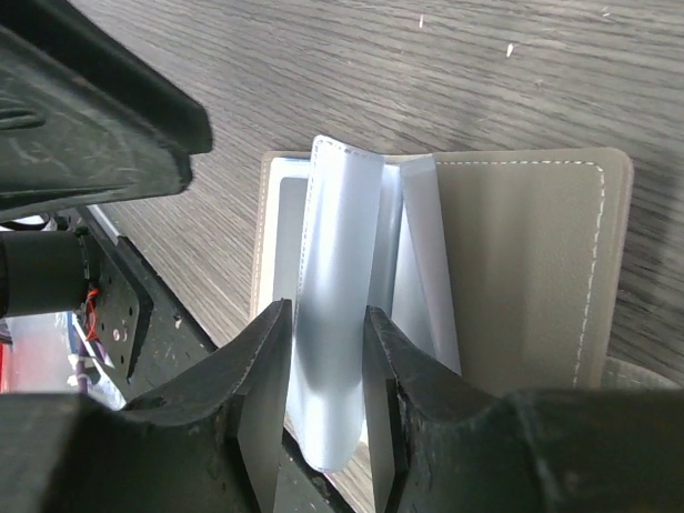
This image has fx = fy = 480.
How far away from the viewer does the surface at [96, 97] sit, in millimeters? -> approx. 113 millimeters
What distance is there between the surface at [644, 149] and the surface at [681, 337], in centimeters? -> approx. 4.5 centimeters
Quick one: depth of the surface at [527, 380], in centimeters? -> approx. 13.3 centimeters
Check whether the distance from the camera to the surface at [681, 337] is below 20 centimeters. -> yep
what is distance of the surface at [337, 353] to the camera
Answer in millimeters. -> approx. 141 millimeters
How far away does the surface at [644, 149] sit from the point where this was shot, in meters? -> approx. 0.115 meters
